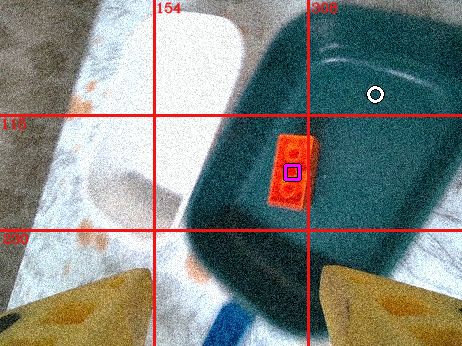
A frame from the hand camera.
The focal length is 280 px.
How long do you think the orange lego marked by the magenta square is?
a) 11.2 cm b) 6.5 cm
b

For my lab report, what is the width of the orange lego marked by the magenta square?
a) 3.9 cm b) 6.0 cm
a

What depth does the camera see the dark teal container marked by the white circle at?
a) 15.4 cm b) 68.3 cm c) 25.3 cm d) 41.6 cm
c

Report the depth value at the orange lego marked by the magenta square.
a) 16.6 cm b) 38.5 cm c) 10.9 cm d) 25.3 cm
d

